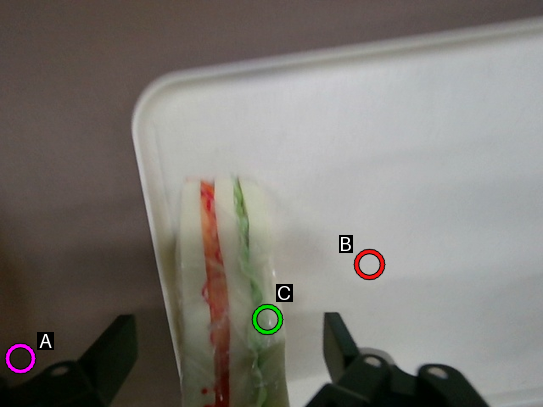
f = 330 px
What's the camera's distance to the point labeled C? 0.165 m.
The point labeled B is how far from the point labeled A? 0.249 m.
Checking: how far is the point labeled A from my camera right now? 0.228 m.
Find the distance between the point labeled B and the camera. 0.223 m.
